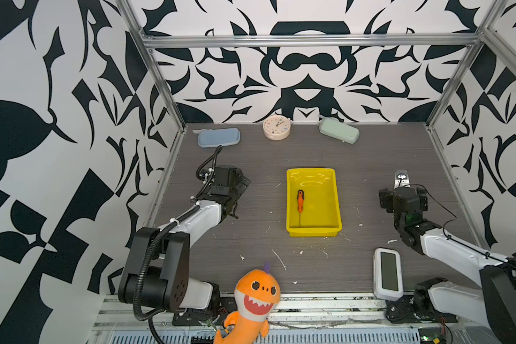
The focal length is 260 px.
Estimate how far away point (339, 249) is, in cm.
87.2
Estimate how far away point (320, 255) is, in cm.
86.0
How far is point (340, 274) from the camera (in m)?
0.82
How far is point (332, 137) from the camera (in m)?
1.18
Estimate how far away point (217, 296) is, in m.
0.69
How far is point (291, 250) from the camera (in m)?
0.87
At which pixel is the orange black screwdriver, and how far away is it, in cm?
(301, 193), 97.5 cm
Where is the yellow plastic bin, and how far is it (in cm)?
(320, 217), 93.6 cm
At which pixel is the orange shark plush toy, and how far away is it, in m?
(257, 291), 0.710 m
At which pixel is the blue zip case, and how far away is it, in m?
(218, 136), 1.151 m
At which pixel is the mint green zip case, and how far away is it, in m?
(343, 131), 1.183 m
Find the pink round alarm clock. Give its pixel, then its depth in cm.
(276, 127), 118.9 cm
